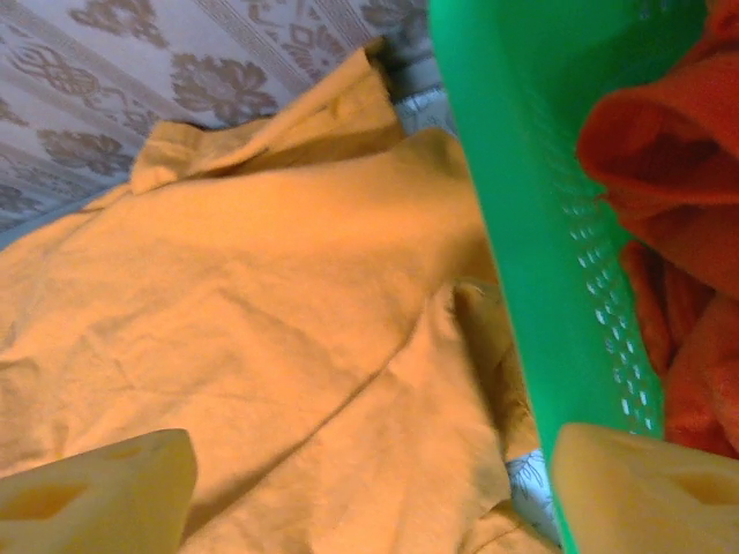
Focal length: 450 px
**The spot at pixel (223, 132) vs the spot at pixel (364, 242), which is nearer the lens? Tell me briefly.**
Should be the spot at pixel (364, 242).

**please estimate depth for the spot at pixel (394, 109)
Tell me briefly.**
Looks like 9.8 inches.

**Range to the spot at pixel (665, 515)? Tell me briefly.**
Looks like 2.5 inches.

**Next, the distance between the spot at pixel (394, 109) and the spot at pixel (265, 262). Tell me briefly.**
Looks like 4.6 inches.

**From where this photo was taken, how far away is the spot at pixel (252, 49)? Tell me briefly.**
The spot at pixel (252, 49) sits about 10.2 inches away.

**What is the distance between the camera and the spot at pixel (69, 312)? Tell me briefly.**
Roughly 14.1 inches.

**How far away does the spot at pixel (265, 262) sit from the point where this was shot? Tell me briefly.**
10.8 inches.

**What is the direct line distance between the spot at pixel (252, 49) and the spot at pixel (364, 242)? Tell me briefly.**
Close to 5.2 inches.

